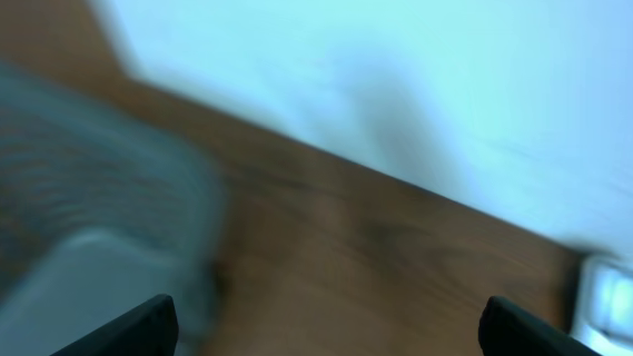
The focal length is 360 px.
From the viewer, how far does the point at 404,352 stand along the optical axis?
1.474 ft

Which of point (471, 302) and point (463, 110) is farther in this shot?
point (471, 302)

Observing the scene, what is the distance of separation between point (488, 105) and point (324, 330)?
339 mm

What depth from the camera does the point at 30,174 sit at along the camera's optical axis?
15.17 inches

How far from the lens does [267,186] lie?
57.4 cm

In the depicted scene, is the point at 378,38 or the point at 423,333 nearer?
the point at 378,38

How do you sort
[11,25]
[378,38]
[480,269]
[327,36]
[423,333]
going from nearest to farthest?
[378,38] < [327,36] < [423,333] < [480,269] < [11,25]

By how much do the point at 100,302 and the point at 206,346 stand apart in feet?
0.461

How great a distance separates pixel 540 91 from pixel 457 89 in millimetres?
81

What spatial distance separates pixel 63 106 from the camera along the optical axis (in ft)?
1.037

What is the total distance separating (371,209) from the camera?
1.828 feet

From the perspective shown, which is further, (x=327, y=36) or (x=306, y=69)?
(x=306, y=69)

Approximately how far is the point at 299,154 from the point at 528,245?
0.385 metres

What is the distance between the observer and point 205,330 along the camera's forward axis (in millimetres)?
455

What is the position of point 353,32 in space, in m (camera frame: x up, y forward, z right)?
(0.163, 0.407, 0.041)

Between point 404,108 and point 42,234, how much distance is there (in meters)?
0.466

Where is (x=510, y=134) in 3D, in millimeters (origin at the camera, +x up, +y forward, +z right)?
(51, 415, 227)

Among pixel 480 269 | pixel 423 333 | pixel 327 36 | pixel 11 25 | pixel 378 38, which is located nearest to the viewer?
pixel 378 38

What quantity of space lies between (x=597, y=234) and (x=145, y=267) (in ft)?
1.998

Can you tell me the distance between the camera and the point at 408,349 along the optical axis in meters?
0.451

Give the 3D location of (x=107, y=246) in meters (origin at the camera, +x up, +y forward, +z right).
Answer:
(-0.091, 0.481, -0.276)

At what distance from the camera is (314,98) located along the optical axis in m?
0.523

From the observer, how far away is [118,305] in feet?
1.453
